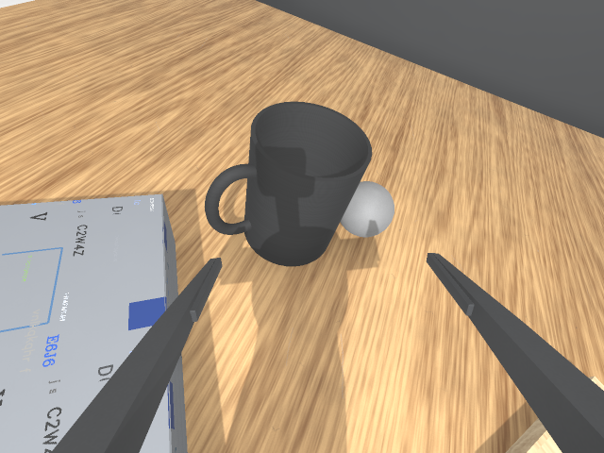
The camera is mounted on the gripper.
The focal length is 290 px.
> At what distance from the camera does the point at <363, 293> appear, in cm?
27.1 cm.
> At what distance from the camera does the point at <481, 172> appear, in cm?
43.2 cm.
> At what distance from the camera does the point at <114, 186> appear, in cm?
28.6 cm.
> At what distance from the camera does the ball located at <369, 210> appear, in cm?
26.8 cm.
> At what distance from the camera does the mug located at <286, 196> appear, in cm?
19.9 cm.
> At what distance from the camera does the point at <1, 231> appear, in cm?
17.1 cm.
